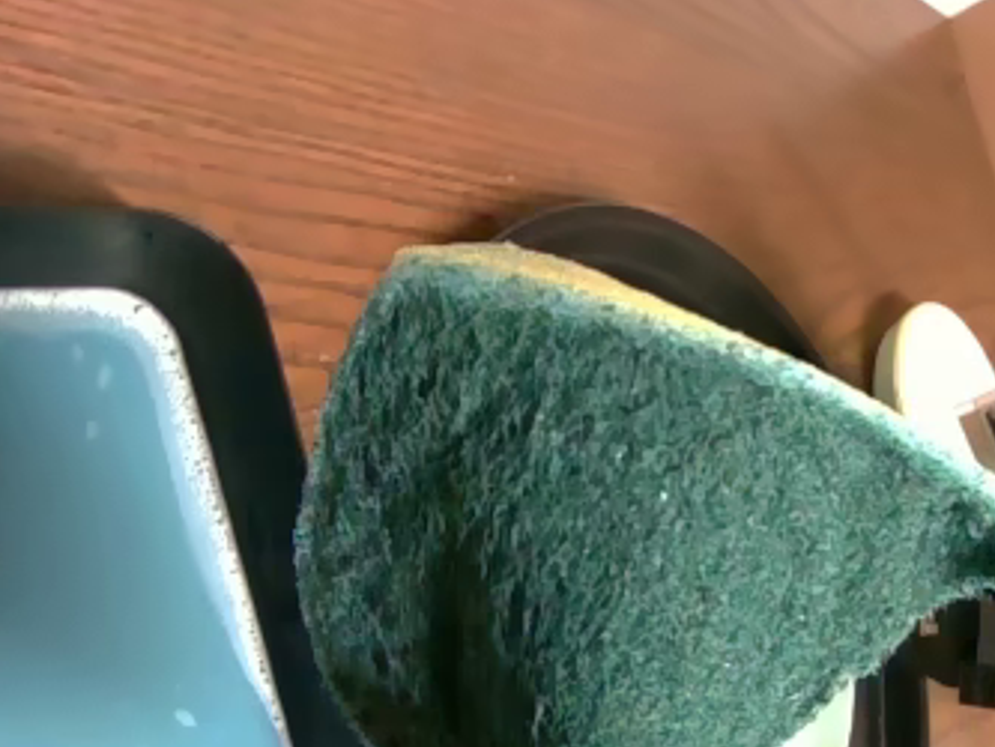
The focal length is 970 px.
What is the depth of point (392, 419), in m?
0.09
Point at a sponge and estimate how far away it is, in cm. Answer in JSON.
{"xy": [637, 533], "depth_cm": 8.4}
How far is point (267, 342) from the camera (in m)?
0.27
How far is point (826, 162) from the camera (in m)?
0.66
